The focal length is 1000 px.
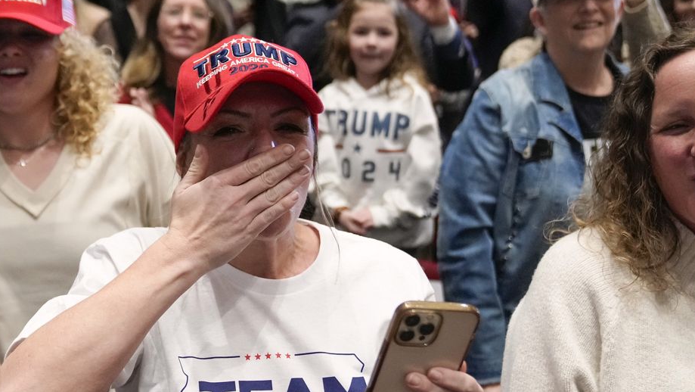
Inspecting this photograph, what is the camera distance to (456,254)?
277 cm

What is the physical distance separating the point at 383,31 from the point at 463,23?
1072 mm

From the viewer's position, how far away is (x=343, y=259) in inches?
70.3

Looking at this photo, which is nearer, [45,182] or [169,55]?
[45,182]

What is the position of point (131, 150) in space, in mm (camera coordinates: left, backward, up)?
(557, -2565, 116)

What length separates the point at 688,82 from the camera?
1903 millimetres

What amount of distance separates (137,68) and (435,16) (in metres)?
1.17

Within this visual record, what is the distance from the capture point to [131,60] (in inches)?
155

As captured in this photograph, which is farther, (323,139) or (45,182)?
(323,139)

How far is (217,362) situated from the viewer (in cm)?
164

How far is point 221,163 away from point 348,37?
260 cm

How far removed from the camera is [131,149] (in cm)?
257

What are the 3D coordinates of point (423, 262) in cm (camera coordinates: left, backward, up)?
(-29, -381, -25)

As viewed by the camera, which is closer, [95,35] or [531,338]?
[531,338]

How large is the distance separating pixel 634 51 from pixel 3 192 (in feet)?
7.09

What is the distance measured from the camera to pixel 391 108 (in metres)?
4.02

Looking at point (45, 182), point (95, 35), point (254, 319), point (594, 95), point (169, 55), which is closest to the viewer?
point (254, 319)

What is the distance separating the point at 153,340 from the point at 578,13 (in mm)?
1746

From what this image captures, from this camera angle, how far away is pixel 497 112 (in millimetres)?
2824

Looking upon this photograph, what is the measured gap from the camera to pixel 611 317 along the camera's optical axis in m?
1.83

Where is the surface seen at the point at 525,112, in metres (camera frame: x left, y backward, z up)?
(-0.50, -2.81, 0.23)

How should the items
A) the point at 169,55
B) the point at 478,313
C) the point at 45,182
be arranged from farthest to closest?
1. the point at 169,55
2. the point at 45,182
3. the point at 478,313

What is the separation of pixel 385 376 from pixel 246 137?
19.2 inches
